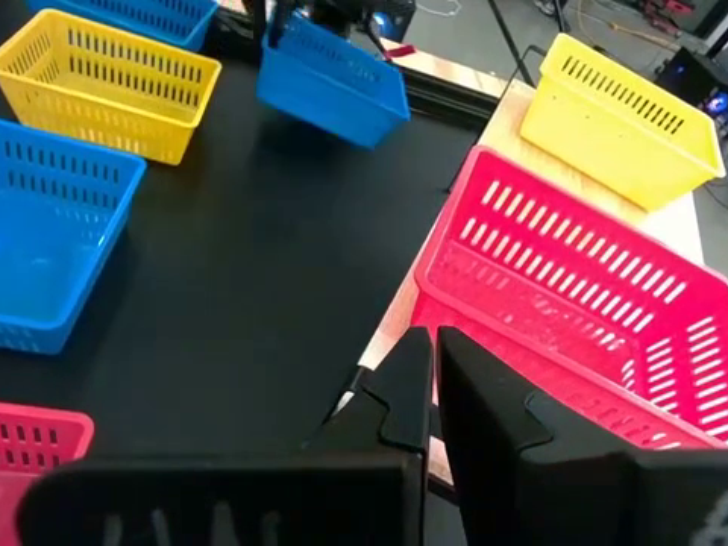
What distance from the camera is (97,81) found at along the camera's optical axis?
0.495 meters

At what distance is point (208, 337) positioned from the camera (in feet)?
1.209

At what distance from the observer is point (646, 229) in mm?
376

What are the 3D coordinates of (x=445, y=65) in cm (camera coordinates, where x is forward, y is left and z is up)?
(77.3, -12.9, 32.8)

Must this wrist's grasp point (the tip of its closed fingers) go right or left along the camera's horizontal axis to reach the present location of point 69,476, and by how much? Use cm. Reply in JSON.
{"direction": "left", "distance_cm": 3.8}

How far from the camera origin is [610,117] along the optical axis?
34.6 cm

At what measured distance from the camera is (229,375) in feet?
1.165

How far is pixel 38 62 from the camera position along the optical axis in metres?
0.448

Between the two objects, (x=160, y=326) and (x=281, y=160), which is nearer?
(x=160, y=326)

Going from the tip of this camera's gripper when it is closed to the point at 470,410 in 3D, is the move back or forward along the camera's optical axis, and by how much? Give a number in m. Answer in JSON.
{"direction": "back", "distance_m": 0.033}

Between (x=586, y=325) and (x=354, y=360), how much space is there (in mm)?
183

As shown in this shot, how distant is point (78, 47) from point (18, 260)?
0.771 feet

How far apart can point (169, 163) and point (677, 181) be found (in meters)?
0.429

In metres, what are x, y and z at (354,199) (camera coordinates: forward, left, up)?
(0.515, 0.009, 0.076)

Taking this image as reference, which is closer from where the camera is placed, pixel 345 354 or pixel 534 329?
pixel 534 329

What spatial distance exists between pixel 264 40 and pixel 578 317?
0.368 metres

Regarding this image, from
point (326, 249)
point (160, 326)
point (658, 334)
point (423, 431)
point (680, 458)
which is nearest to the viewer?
point (680, 458)

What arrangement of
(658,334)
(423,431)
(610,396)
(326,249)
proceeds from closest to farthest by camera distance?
(423,431) < (610,396) < (658,334) < (326,249)

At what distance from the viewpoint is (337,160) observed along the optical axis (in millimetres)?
548

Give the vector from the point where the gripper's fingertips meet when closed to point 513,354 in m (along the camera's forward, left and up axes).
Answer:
(0.073, -0.038, -0.012)

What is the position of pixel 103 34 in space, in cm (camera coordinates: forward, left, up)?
(46.8, 23.9, 22.1)

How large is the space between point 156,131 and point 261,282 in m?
0.158

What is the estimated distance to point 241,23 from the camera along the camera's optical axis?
626 mm

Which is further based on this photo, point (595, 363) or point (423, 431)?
point (595, 363)

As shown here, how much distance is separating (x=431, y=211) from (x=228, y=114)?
0.243 metres

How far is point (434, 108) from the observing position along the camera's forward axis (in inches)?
26.67

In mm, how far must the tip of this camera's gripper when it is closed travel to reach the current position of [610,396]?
104
